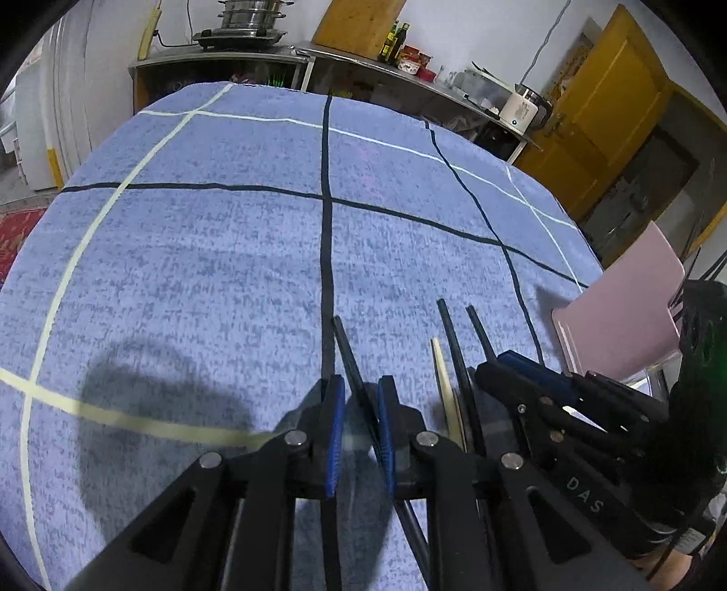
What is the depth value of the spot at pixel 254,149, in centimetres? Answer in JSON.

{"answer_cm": 20.3}

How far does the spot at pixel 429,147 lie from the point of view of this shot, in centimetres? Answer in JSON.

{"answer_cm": 33.0}

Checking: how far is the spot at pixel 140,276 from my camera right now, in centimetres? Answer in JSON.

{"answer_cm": 11.5}

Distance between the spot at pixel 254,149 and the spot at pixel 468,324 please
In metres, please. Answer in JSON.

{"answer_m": 0.224}

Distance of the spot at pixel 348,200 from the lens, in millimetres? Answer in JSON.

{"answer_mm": 199}

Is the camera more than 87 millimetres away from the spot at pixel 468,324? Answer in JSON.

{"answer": true}

